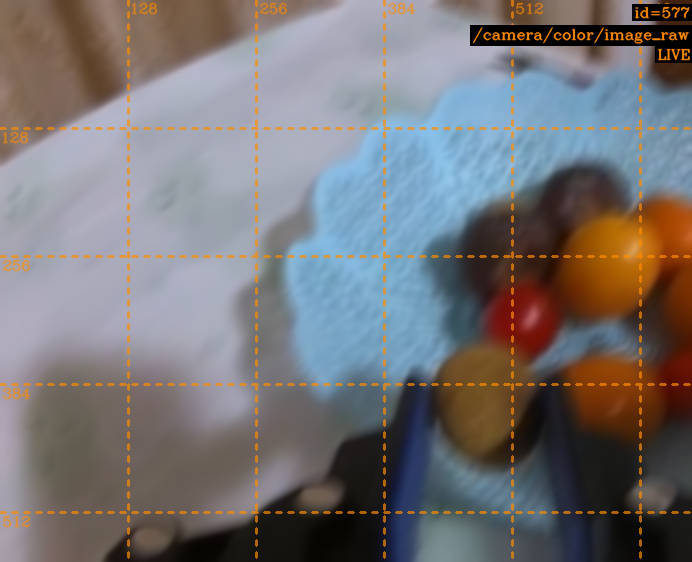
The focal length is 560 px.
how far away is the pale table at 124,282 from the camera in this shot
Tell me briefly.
Somewhere near 0.292 m.
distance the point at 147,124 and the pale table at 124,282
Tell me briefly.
0.162 m or so.
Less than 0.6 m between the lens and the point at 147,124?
Yes.
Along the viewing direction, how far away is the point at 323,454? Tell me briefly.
The depth is 0.204 m.
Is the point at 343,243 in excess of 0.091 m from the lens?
Yes.
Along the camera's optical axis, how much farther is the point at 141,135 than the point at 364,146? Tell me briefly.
About 0.160 m.
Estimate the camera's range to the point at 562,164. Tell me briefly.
Roughly 0.251 m from the viewpoint.
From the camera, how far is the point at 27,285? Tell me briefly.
I'd estimate 0.311 m.
